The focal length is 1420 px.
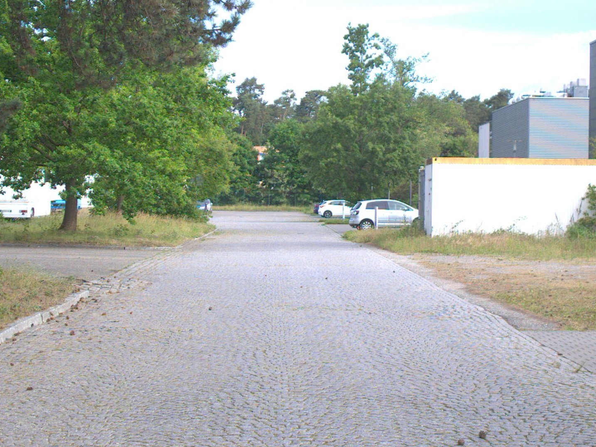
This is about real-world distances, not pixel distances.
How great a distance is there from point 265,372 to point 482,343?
3877 mm

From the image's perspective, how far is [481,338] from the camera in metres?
16.2

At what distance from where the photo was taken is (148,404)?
10610 millimetres

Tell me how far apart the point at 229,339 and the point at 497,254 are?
2354cm

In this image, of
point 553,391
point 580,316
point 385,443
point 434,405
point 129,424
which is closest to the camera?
point 385,443

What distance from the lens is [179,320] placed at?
59.7 feet

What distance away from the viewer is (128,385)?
38.2 feet

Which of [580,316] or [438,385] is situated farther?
[580,316]

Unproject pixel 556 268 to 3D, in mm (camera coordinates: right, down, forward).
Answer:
(5801, 1002, 32083)

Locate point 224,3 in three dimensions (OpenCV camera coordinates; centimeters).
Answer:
(-133, -395, 2561)

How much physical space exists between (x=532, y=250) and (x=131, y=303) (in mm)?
21152

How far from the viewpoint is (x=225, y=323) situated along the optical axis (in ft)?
57.4

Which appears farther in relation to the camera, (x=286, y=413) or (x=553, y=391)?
(x=553, y=391)

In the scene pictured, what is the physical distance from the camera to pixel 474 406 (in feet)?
35.7

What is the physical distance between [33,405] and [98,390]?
88 cm

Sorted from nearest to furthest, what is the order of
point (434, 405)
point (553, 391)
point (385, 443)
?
point (385, 443), point (434, 405), point (553, 391)

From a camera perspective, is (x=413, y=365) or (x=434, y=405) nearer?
(x=434, y=405)

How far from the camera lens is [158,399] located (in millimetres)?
10915

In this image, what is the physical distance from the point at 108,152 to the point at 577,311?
886 inches

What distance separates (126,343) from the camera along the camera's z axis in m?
15.3

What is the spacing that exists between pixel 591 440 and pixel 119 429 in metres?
3.15

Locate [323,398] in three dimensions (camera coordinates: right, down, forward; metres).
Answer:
(0.20, 1.35, 11.01)

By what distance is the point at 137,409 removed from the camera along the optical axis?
34.2 ft
